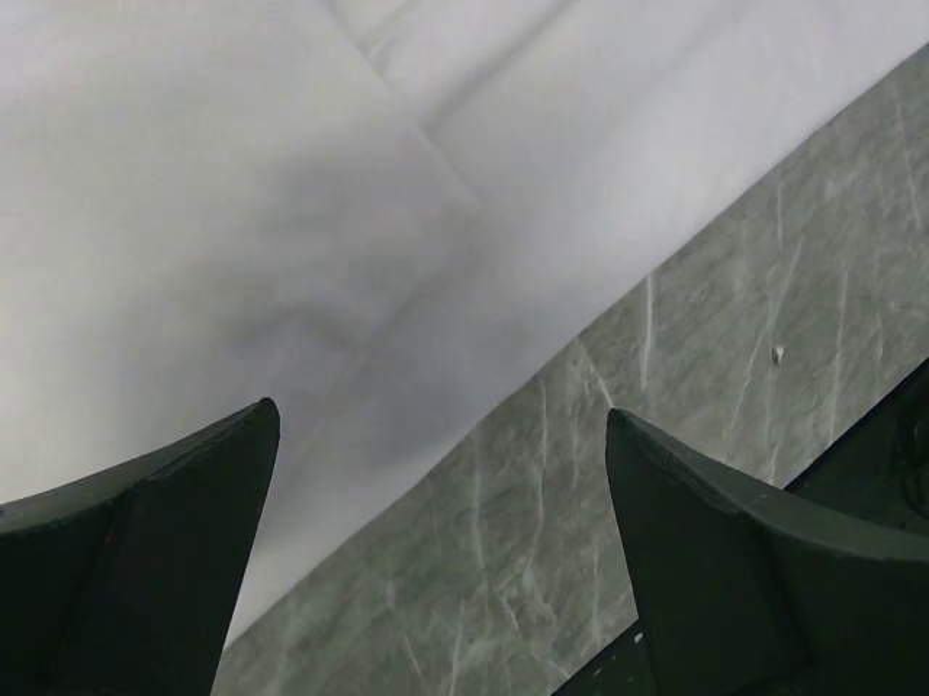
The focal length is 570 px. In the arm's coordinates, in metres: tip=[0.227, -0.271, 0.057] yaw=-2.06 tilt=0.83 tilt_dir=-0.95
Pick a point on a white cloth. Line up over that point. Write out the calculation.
White cloth: at (353, 213)
Going straight down, the gripper lands at: (387, 385)
Gap right in the image ≈ -0.011 m
Gap up in the image ≈ 0.054 m
Image right, in the arm's axes = (cos(yaw), sin(yaw)) = (cos(-2.06), sin(-2.06)) = (-0.470, -0.883)
Image up, in the arm's axes = (-sin(yaw), cos(yaw)) = (0.883, -0.470)
Move = gap right · image right + gap up · image up = -0.011 · (-0.470, -0.883) + 0.054 · (0.883, -0.470) = (0.053, -0.016) m
New position = tip + move = (0.227, -0.271) + (0.053, -0.016) = (0.280, -0.287) m
Distance to move = √(0.053² + (-0.016)²) = 0.055 m
Already lined up (within 0.02 m)? 0.055 ≥ 0.02, so no
